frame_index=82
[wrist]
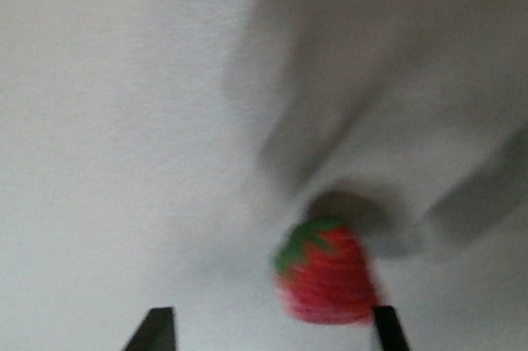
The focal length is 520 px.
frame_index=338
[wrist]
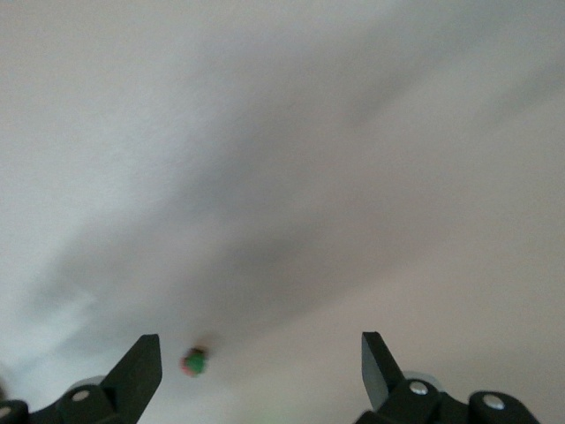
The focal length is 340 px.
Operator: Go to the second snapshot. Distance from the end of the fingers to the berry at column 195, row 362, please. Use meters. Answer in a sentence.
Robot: The berry at column 195, row 362 is located 0.32m from the end effector's fingertips.
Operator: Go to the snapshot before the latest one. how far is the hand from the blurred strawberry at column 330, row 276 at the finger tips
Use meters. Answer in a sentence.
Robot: The gap between the jaw tips and the blurred strawberry at column 330, row 276 is about 0.03m.
